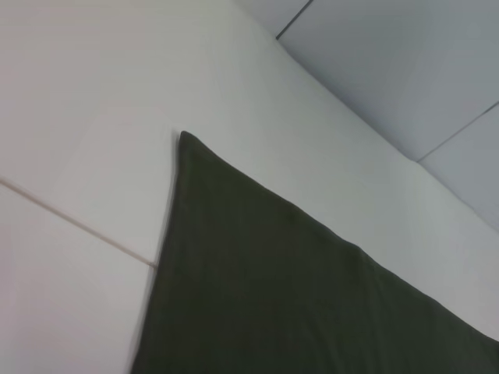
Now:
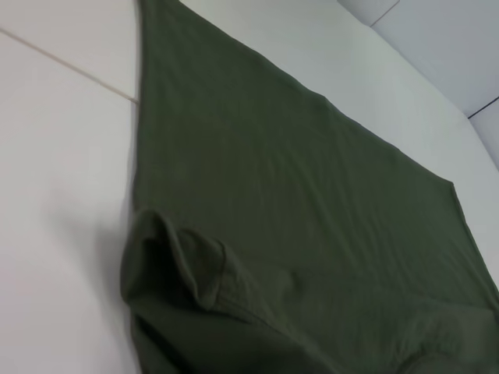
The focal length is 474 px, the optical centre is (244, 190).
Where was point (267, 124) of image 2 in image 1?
[292, 282]
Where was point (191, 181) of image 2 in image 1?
[196, 359]
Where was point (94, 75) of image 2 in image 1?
[117, 240]
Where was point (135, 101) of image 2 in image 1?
[154, 266]
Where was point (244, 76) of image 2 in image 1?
[273, 229]
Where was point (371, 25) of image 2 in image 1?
[418, 160]
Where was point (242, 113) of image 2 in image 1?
[265, 271]
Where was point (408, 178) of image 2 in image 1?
[448, 340]
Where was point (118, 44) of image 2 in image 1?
[148, 205]
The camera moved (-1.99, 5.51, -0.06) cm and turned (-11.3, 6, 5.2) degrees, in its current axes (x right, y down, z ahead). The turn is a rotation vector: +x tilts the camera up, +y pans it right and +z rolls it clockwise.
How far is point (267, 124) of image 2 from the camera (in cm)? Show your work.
In image 1: (292, 282)
Lens distortion: small
Corrected for the turn = (292, 282) rotated by (11.3, -6, -5.2) degrees = (245, 185)
Disparity in y = 185 - 124 = 61 px
Pixels from centre = 185 - 190 = -5 px
Depth = (focal length × move down - pixels from centre × move ahead) / disparity = (474 × 5.51 - (-5) × (-0.06)) / 61 = (2611.74 - 0.3) / 61 = 2611.44 / 61 = 42.8 cm
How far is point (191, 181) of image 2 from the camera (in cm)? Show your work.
In image 1: (196, 359)
Lens distortion: small
Corrected for the turn = (196, 359) rotated by (11.3, -6, -5.2) degrees = (160, 267)
Disparity in y = 267 - 181 = 86 px
Pixels from centre = 267 - 190 = 77 px
Depth = (focal length × move down - pixels from centre × move ahead) / disparity = (474 × 5.51 - 77 × (-0.06)) / 86 = (2611.74 - (-4.62)) / 86 = 2616.36 / 86 = 30.4 cm
